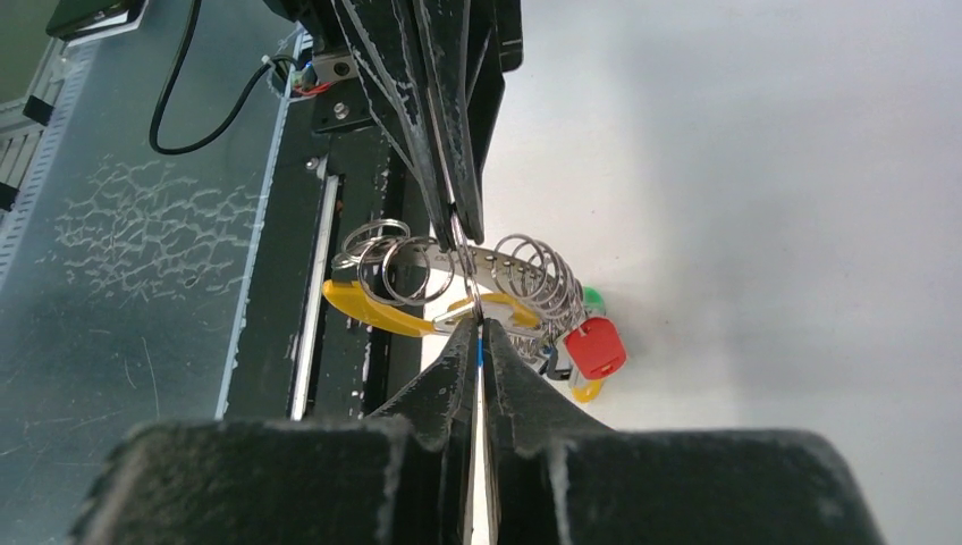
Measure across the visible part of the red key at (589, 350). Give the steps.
True size: about 2.7 cm
Endpoints: (572, 360), (618, 336)
Size in pixels = sqrt((618 - 572)^2 + (360 - 336)^2) = 52 px
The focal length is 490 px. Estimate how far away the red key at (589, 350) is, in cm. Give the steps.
Depth = focal length * true size / size in pixels = 490 * 2.7 / 52 = 25.4 cm
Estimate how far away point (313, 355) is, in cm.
36.4
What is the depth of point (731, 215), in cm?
30.1
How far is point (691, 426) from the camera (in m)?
0.27
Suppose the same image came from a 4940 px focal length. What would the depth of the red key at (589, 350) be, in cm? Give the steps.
Depth = focal length * true size / size in pixels = 4940 * 2.7 / 52 = 256.5 cm
